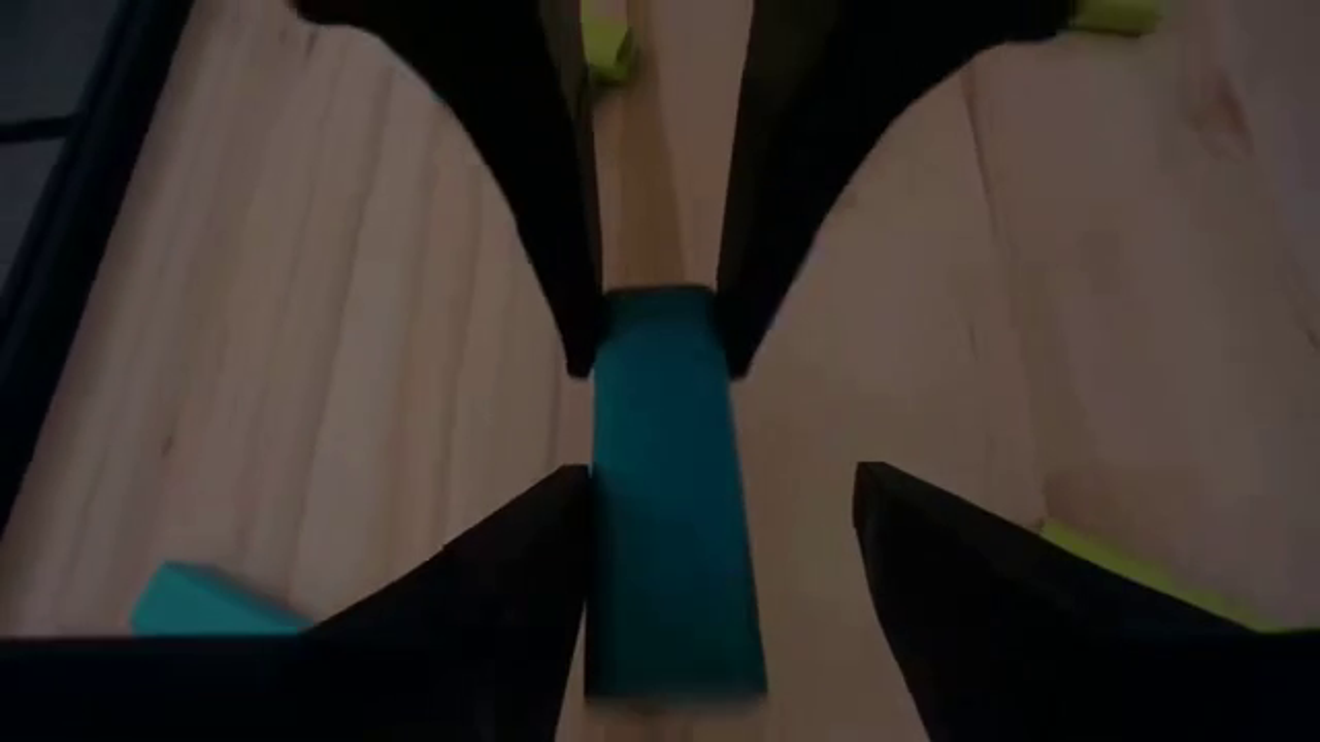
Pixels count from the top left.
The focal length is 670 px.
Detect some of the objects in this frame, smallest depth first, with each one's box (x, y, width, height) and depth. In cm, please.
turquoise block: [586, 286, 181, 415], 9.1 cm
turquoise block: [130, 563, 181, 74], 22.2 cm

